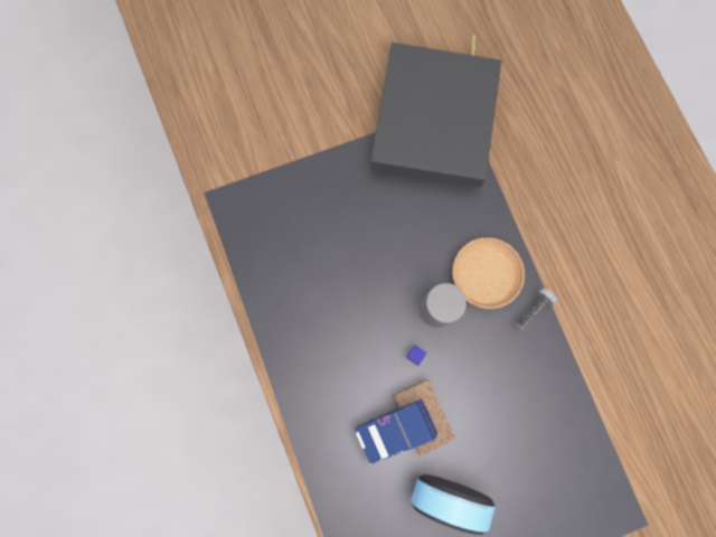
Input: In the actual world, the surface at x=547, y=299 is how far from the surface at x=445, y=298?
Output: 14 cm.
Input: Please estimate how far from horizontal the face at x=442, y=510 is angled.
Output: 23°.
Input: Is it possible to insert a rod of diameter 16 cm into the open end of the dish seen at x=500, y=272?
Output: Nope.
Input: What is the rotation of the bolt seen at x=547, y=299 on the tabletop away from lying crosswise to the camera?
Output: 44°.
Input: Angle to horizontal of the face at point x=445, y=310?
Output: 0°.
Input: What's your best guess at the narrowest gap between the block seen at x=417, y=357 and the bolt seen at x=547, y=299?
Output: 11 cm.
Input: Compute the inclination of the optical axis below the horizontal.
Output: 80°.
